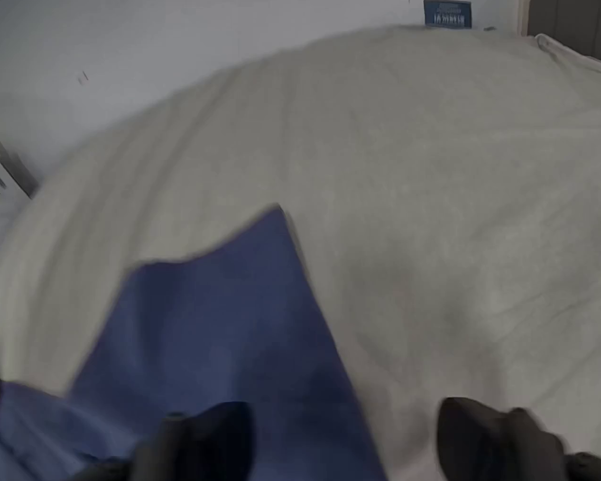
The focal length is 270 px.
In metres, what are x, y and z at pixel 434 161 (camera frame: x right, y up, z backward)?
(0.101, 0.064, -0.188)

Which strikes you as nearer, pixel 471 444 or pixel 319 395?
pixel 471 444

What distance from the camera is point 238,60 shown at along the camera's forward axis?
772 millimetres

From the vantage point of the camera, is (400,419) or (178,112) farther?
(178,112)

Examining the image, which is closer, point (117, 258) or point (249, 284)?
point (249, 284)

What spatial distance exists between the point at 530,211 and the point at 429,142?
0.10 metres

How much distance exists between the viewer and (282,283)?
0.15m

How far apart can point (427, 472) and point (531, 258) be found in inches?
5.24

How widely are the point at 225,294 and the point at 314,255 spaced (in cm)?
5.8

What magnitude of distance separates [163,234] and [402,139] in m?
0.22

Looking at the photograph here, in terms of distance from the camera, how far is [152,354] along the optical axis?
149mm

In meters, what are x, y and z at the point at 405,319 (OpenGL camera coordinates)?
(0.052, -0.039, -0.123)

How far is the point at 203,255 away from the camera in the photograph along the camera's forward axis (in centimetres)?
18.6

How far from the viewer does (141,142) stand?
1.397 feet

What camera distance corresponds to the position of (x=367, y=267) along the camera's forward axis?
0.482 feet

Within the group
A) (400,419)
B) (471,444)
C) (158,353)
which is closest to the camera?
(471,444)

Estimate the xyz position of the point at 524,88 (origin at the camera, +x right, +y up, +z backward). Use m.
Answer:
(0.285, 0.225, -0.245)

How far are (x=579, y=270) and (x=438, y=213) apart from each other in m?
0.10

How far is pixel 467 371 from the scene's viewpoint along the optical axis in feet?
0.32

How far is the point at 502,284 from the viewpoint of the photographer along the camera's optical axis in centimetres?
11.7

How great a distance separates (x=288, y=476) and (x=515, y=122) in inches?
13.44

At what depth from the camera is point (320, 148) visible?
0.765 feet

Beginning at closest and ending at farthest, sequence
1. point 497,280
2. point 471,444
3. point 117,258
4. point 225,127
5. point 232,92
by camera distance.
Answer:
point 471,444 → point 497,280 → point 117,258 → point 225,127 → point 232,92
